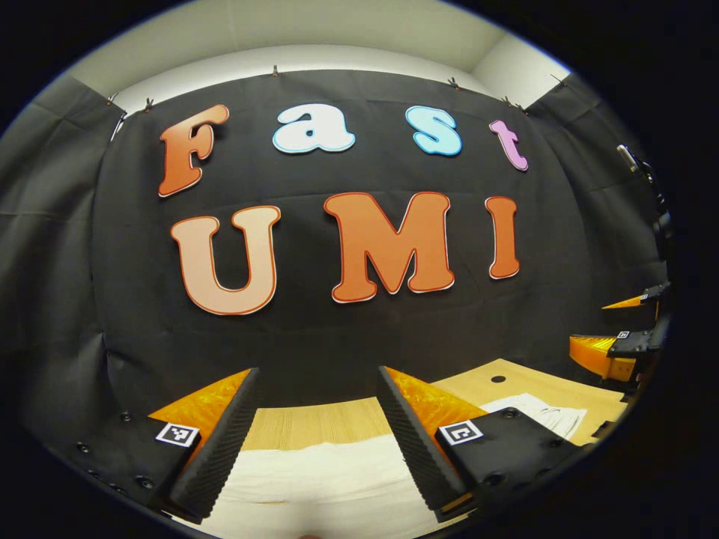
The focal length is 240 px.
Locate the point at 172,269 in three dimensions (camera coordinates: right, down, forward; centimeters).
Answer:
(-50.6, -0.5, 51.0)

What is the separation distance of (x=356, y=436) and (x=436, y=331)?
41.9 cm

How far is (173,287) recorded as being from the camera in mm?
513

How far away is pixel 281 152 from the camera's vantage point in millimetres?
560

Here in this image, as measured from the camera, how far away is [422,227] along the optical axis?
64.0cm

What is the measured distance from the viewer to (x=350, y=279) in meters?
0.607

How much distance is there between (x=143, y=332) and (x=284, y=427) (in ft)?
1.761

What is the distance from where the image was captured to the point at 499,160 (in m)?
0.719

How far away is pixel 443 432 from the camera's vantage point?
0.068 meters

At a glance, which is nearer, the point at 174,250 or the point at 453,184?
the point at 174,250

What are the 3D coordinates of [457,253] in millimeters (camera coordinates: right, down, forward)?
(295, -55, 677)

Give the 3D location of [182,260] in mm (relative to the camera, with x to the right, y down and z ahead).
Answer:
(-467, -33, 511)

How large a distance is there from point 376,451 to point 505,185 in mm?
1028

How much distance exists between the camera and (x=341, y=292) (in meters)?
0.604

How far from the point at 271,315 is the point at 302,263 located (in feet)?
0.577

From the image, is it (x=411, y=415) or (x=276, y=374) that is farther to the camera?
(x=276, y=374)

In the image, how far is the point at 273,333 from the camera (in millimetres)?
596

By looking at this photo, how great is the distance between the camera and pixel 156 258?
491 millimetres

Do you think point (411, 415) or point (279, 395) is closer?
point (411, 415)

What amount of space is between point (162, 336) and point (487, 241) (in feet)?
3.500

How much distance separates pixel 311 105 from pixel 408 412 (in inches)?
32.75
